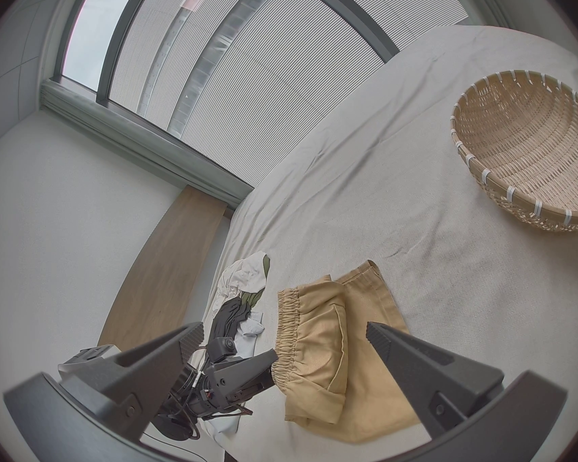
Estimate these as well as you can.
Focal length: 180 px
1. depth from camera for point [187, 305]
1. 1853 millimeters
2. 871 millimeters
2
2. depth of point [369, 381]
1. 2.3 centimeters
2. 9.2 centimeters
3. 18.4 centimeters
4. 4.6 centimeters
3
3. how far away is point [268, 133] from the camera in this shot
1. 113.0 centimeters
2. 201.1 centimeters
1
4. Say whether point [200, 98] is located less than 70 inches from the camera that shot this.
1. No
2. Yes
2
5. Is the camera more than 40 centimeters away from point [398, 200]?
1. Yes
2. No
2
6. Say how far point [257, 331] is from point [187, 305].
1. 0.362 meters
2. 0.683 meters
2
